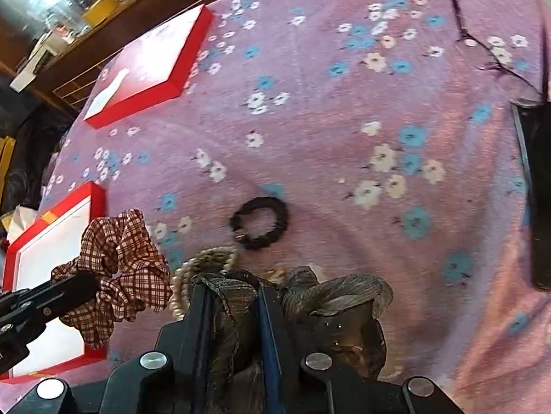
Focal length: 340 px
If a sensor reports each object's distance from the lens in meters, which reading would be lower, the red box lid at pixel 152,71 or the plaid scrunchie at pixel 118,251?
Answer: the plaid scrunchie
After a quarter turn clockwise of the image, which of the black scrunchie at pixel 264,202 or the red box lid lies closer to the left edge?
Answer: the black scrunchie
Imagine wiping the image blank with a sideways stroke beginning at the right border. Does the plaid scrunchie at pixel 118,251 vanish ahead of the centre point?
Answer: no
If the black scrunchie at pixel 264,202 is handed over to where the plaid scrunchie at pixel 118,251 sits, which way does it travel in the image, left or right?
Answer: left
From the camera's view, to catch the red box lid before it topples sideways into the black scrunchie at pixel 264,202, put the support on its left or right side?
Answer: right
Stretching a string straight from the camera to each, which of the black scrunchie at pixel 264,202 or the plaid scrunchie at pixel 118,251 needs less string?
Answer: the plaid scrunchie
